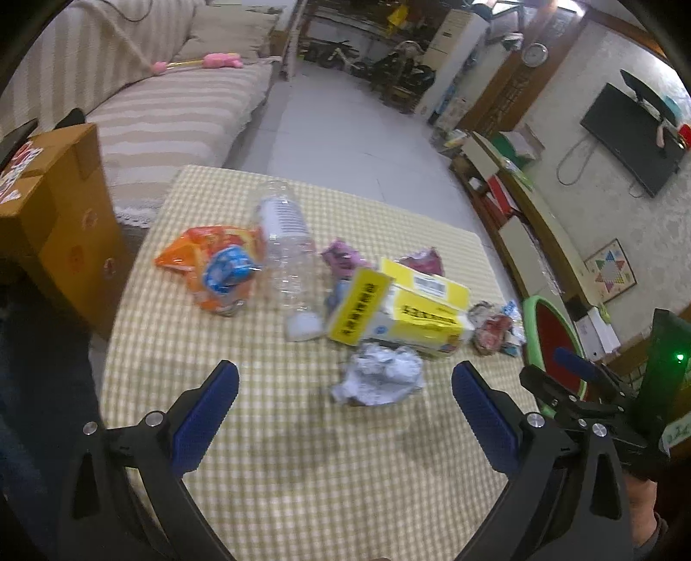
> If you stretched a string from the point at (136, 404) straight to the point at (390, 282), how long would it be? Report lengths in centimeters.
Around 23.1 centimeters, point to point.
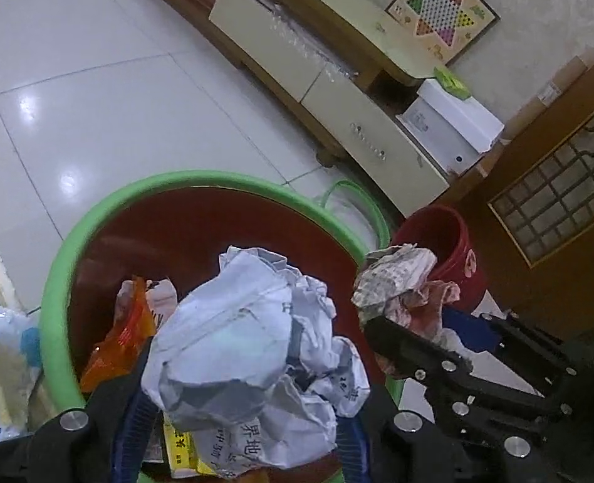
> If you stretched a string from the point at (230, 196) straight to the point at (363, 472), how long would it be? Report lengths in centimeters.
Around 24.5 centimeters, point to point.
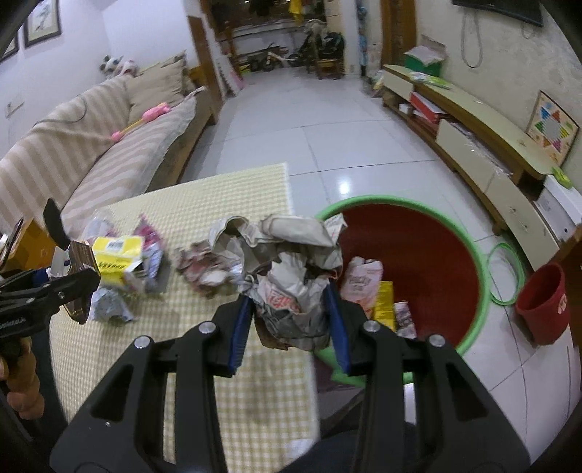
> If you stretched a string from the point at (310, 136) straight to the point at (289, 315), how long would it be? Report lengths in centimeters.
Around 145.0 centimeters, point to point.
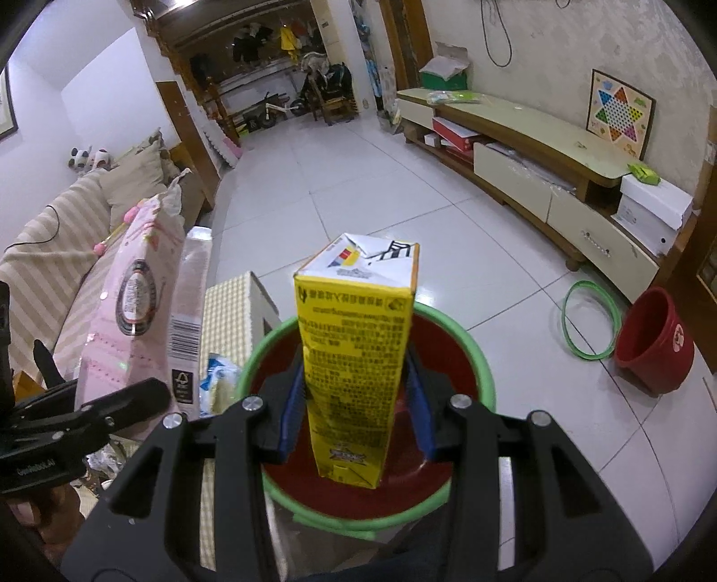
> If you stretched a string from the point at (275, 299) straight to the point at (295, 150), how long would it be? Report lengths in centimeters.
Around 181.7 centimeters, point to point.
